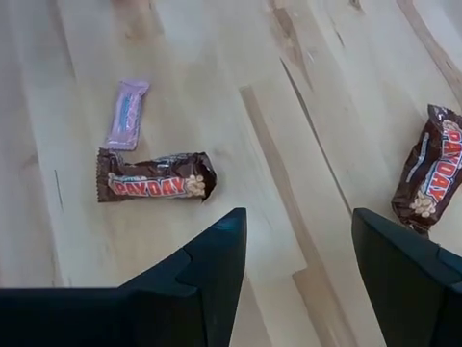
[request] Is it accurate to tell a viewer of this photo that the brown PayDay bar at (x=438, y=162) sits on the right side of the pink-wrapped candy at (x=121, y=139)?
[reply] yes
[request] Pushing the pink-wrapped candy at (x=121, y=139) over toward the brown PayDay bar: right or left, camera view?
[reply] right
